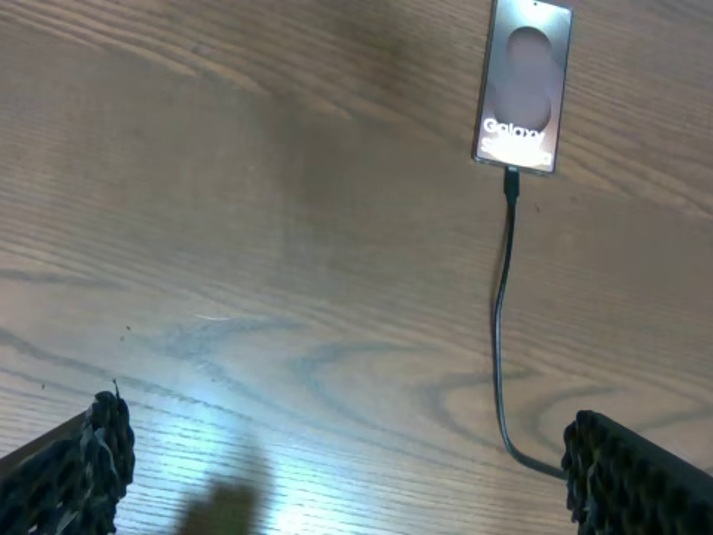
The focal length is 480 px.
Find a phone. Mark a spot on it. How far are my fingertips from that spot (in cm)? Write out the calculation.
Where the fingertips would meet: at (352, 439), depth ≈ 9.5 cm
Phone: at (529, 34), depth ≈ 43.9 cm
Forward = object depth - fingertip depth = 43.9 - 9.5 = 34.4 cm
Right of the fingertips ≈ 15.9 cm
Down from the fingertips ≈ -24.7 cm
Distance = √(forward² + right² + down²) = √(34.4² + 15.9² + (-24.7)²) = 45.2 cm
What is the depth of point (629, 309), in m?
0.448
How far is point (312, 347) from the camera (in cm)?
39.8
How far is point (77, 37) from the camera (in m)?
0.384
